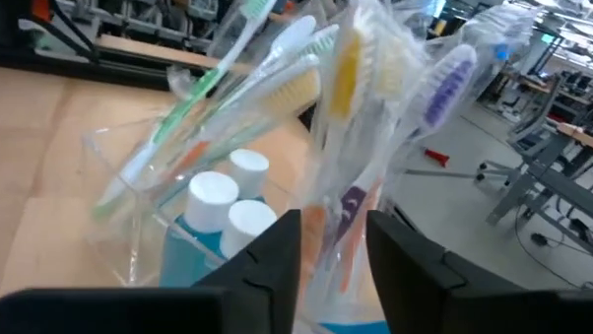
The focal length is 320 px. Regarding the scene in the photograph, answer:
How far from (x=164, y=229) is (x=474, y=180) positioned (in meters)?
3.337

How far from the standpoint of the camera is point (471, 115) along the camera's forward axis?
5134mm

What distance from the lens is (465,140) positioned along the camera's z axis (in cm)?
401.8

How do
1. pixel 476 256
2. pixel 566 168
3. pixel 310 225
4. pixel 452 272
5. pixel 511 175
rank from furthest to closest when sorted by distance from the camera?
pixel 511 175
pixel 566 168
pixel 476 256
pixel 310 225
pixel 452 272

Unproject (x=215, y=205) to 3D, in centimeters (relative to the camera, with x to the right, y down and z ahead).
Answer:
(-3.5, 1.6, 13.7)

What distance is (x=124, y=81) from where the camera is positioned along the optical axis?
1.288ft

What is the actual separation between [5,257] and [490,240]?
2.498 meters

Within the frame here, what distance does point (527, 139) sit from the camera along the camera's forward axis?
2.803 metres

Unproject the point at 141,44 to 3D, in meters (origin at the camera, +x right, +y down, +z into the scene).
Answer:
(-0.255, -0.201, 0.522)

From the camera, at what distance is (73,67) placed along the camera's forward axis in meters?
0.364

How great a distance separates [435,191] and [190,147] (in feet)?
8.564

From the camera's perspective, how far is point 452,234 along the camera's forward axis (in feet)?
6.703

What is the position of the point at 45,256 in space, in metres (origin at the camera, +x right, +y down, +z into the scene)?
(-0.149, 0.053, 0.189)

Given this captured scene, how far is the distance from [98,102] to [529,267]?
8.219 ft

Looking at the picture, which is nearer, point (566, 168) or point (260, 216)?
point (260, 216)

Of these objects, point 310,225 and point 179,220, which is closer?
point 310,225

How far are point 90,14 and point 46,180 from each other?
352mm

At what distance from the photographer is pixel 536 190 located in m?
2.392

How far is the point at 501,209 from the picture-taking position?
234.6 centimetres

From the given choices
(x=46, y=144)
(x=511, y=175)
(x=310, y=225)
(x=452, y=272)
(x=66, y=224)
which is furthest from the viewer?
(x=511, y=175)

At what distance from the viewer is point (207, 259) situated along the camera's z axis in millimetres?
139

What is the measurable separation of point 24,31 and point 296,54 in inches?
14.09

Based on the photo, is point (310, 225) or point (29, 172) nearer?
point (310, 225)
